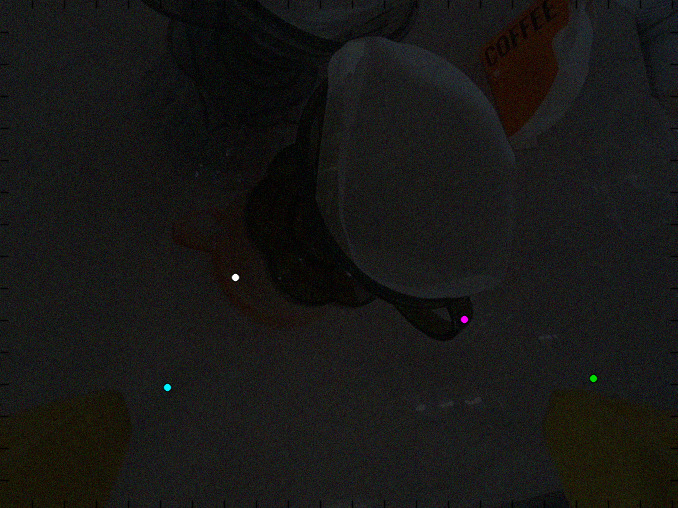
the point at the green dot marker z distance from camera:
46.0 cm
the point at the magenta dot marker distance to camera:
18.4 cm
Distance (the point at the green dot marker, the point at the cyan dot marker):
44.6 cm
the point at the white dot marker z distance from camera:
28.5 cm
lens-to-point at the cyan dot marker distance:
25.9 cm
